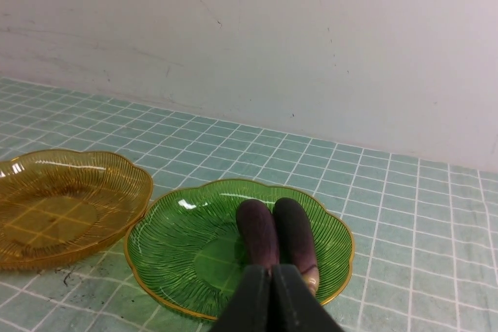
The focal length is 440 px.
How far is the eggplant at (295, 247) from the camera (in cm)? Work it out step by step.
Actual size ~ 3.5 cm
Edges: (284, 250), (314, 243)
Size in pixels = sqrt((314 - 284)**2 + (250 - 243)**2) = 31 px
Depth = focal length * actual size / size in pixels = 440 * 3.5 / 31 = 49.7 cm
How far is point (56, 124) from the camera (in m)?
0.83
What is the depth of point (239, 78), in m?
0.86
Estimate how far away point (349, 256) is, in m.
0.49
